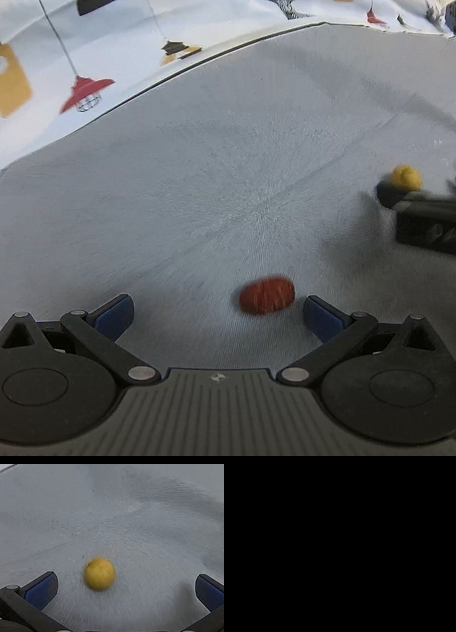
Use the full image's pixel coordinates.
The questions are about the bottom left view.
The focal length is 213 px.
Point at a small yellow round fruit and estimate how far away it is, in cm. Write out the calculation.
Position in the image: (100, 573)
Edges: (83, 570), (115, 578)
Apparent span = √((115 − 83)² + (578 − 570)²) = 33 px
Actual span ≈ 2.6 cm
Depth = focal length × actual span ÷ apparent span = 213 × 2.6 ÷ 33 = 16.8 cm
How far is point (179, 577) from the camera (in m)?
0.162
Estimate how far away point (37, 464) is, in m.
0.303
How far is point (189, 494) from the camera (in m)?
0.227
